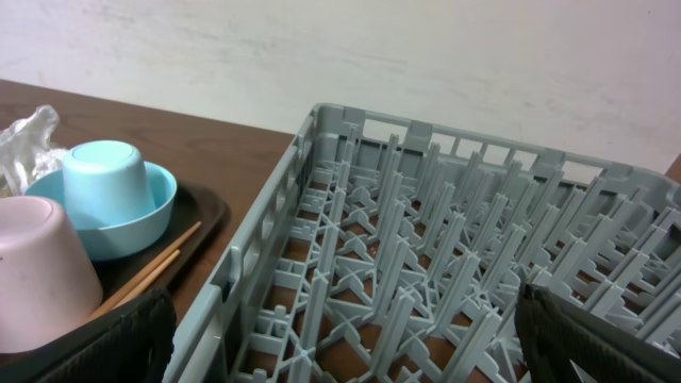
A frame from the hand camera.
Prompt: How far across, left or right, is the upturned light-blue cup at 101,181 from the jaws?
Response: left by 18.6 centimeters

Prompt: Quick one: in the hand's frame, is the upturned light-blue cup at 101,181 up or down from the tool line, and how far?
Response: down by 3.4 centimeters

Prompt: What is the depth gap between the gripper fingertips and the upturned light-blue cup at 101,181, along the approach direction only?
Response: approx. 17.3 centimeters

